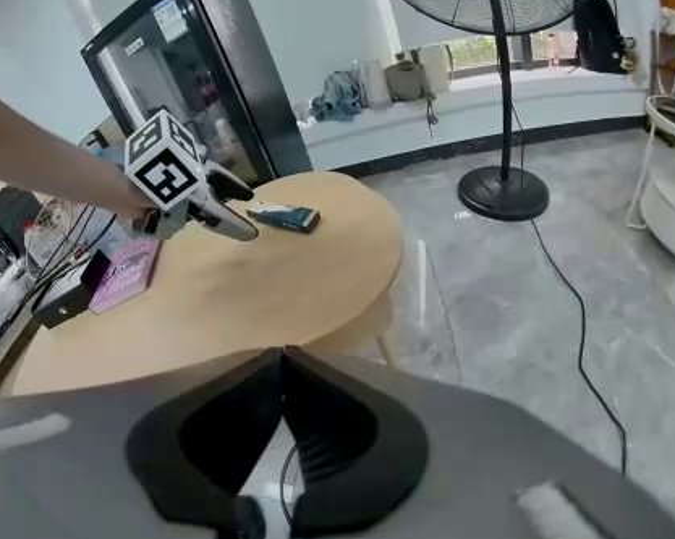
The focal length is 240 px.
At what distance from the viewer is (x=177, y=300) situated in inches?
15.00

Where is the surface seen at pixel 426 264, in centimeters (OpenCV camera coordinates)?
(32.2, -1.3, 89.9)

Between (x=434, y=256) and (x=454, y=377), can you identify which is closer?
(x=454, y=377)

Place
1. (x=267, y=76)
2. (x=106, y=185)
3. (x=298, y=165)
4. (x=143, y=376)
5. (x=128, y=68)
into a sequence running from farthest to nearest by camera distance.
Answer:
(x=298, y=165), (x=267, y=76), (x=128, y=68), (x=143, y=376), (x=106, y=185)

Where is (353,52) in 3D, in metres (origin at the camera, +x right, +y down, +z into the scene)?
(0.156, -1.201, 1.083)

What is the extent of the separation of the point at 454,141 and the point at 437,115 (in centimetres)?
18.8

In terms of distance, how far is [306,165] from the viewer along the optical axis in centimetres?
93.3

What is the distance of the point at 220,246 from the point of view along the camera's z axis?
0.466 metres

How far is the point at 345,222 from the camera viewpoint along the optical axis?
42.1 cm

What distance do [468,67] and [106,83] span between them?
182.0cm

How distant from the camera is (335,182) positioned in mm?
531

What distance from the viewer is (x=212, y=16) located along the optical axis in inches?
13.65

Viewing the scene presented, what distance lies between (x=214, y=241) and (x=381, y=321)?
374 mm

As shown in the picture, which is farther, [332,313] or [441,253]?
[441,253]

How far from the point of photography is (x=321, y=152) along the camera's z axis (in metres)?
1.324

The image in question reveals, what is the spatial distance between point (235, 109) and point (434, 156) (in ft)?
3.959

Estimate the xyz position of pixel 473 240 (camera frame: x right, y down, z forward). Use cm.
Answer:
(52.3, -9.7, 91.7)

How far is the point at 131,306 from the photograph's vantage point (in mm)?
394

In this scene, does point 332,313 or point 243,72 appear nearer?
point 332,313

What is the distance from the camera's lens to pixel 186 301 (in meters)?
0.374

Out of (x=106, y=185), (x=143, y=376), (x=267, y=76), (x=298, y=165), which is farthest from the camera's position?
(x=298, y=165)

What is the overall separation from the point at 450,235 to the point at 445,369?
1.734 feet

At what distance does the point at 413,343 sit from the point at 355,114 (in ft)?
3.627
